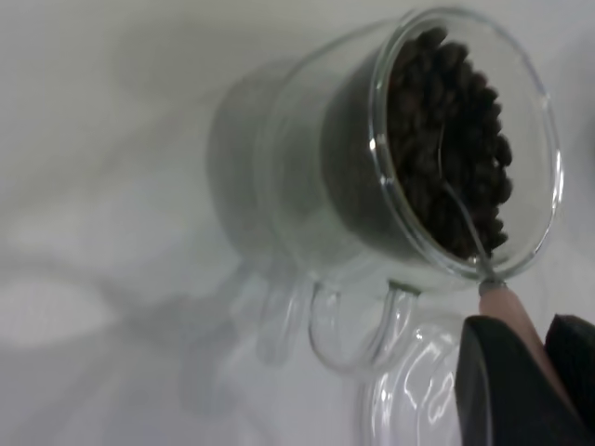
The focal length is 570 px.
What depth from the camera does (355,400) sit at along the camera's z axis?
0.245 meters

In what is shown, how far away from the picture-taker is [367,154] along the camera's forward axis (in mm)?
166

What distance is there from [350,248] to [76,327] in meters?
0.116

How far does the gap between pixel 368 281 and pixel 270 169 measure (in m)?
0.069

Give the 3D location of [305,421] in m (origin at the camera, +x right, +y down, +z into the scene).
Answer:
(0.001, 0.077, 0.230)

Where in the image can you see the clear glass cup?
(307, 185)

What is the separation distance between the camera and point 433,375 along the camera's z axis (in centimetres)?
27.2

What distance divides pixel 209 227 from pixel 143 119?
4.5 cm

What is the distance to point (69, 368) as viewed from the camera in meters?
0.182

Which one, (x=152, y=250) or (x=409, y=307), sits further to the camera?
(x=409, y=307)

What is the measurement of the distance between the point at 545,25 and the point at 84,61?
11.31 inches

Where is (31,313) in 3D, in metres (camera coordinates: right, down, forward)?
(-0.084, 0.026, 0.178)

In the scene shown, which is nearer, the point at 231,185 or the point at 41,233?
the point at 41,233

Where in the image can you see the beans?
(446, 138)

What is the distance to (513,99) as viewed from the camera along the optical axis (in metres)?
0.331

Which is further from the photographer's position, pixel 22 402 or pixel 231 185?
pixel 231 185

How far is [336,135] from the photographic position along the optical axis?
18.2cm

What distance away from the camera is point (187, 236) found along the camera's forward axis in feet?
0.687

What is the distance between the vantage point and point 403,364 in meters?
0.262
